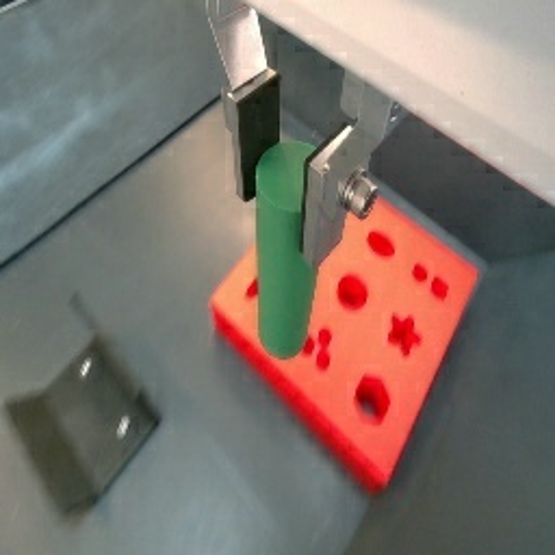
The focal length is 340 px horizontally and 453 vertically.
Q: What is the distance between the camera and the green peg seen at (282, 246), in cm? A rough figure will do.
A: 15 cm
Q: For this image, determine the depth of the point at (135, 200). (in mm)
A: 519 mm
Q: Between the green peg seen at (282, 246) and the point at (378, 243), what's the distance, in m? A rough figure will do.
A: 0.33 m
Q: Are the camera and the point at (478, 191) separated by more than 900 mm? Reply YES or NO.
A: NO
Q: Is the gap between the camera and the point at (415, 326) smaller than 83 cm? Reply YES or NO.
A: YES
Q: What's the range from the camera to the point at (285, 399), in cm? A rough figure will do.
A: 39 cm
